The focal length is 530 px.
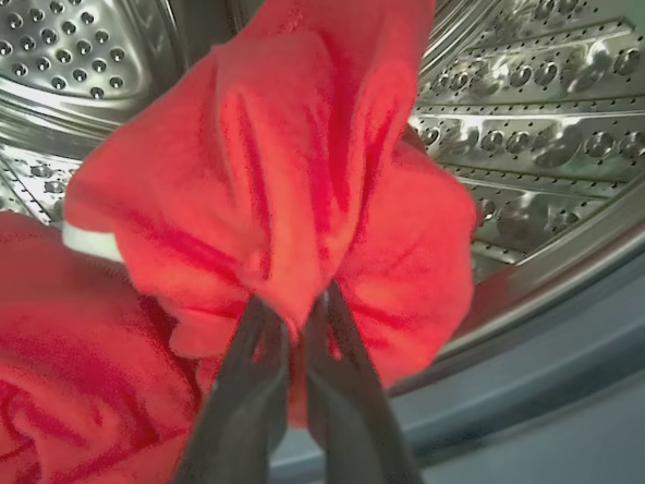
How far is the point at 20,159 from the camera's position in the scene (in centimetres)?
36.7

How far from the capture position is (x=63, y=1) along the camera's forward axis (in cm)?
36.9

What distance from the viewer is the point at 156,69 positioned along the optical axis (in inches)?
15.99

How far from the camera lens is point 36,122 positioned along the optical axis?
387 mm

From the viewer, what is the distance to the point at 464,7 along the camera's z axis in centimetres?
38.2

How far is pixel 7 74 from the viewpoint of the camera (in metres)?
0.374
